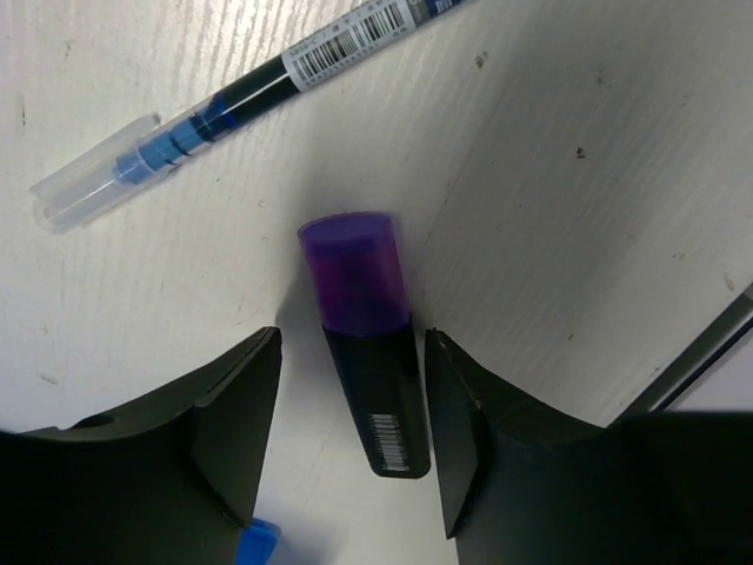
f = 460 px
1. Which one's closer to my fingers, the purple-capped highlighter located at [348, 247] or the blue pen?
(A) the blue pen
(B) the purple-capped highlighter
B
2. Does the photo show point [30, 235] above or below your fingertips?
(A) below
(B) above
B
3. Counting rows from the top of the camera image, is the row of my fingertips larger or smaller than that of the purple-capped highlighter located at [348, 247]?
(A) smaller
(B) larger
B
